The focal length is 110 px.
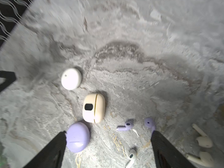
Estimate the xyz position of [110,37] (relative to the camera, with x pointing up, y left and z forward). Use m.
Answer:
(0.111, 0.005, 0.262)

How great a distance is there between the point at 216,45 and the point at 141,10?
0.170 meters

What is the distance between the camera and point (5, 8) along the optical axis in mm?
377

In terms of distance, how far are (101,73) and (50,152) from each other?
186 mm

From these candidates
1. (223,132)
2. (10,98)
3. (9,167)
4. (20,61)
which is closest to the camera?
(223,132)

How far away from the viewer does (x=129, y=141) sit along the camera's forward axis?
7.82 inches

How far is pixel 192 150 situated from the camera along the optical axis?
0.574 ft

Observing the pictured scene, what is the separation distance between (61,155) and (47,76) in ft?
0.808

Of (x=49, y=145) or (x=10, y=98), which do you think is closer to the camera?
(x=49, y=145)

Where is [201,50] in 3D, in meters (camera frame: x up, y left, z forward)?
(0.060, -0.171, 0.204)

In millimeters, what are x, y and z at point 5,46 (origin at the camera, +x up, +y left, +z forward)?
(125, 385, 361)

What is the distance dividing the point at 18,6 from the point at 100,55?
0.456 m

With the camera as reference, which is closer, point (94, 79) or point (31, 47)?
point (94, 79)

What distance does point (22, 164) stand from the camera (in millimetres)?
239

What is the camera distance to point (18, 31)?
365 millimetres

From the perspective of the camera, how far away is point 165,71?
21.1 cm

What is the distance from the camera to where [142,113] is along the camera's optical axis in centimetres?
20.4

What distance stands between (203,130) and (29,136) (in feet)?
1.155

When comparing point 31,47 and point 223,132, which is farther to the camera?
point 31,47

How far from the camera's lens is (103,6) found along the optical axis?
0.291m

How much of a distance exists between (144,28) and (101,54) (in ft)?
0.386

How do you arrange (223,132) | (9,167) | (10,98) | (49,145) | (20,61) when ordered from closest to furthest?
1. (49,145)
2. (223,132)
3. (9,167)
4. (10,98)
5. (20,61)

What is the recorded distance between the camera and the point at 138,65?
0.746 feet
